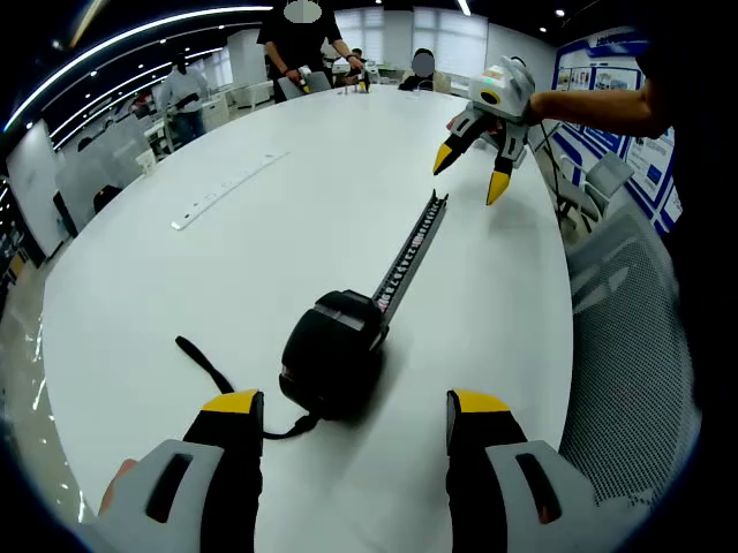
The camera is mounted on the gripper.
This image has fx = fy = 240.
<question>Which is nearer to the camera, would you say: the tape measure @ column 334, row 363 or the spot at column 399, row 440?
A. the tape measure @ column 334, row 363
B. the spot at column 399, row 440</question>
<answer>A. the tape measure @ column 334, row 363</answer>
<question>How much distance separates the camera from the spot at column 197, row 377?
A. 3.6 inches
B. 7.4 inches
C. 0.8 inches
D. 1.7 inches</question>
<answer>B. 7.4 inches</answer>
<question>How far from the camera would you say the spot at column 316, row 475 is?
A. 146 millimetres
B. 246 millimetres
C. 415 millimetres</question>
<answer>A. 146 millimetres</answer>
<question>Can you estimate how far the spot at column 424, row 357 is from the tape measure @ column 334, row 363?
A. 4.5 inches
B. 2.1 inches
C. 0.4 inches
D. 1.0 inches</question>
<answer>A. 4.5 inches</answer>
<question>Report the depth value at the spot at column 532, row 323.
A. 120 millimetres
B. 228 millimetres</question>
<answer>B. 228 millimetres</answer>
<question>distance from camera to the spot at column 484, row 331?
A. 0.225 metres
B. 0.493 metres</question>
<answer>A. 0.225 metres</answer>
